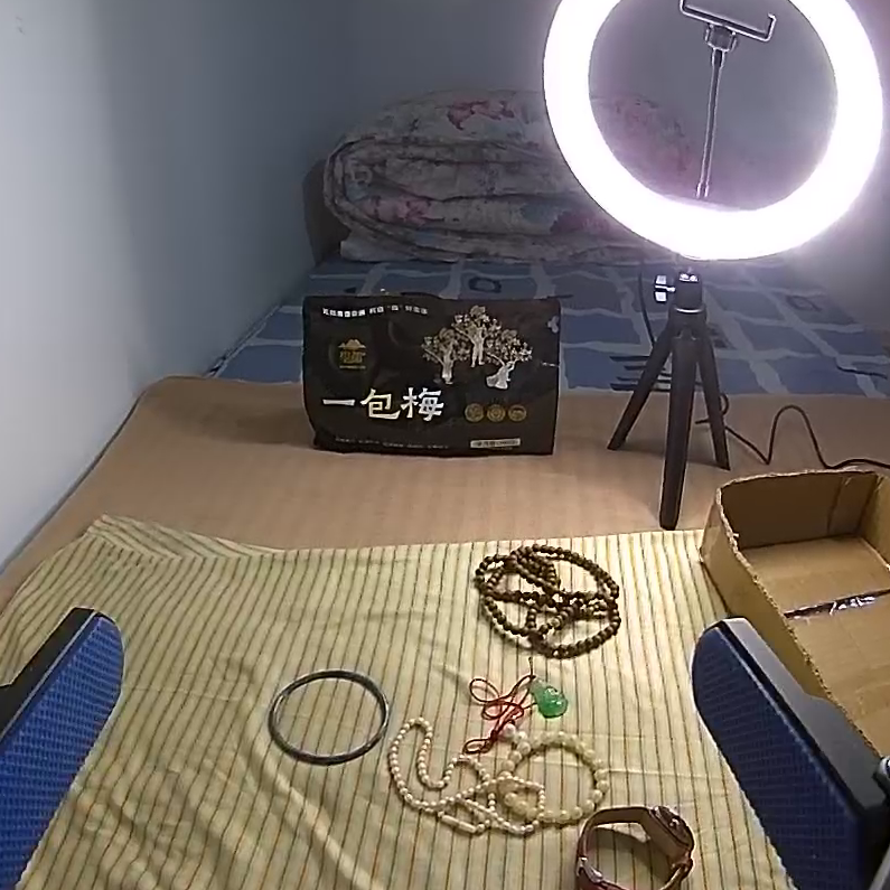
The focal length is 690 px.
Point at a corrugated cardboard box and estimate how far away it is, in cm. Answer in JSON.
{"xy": [843, 573], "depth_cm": 44.3}
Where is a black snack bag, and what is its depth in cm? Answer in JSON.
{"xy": [401, 371], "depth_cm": 63.2}
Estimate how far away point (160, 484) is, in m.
0.617
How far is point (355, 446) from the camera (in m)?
0.662
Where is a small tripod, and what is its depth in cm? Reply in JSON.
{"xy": [687, 340], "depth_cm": 52.7}
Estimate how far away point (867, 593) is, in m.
0.419
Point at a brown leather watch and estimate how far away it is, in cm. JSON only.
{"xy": [668, 831], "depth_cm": 28.0}
